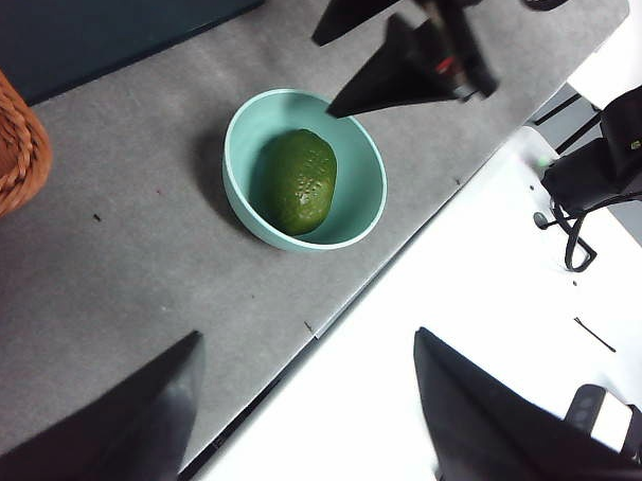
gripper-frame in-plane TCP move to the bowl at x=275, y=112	1.0 inches to the left, then 1.0 inches up
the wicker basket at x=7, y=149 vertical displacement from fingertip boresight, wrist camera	0.8 inches up
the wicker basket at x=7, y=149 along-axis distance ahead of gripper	5.5 inches
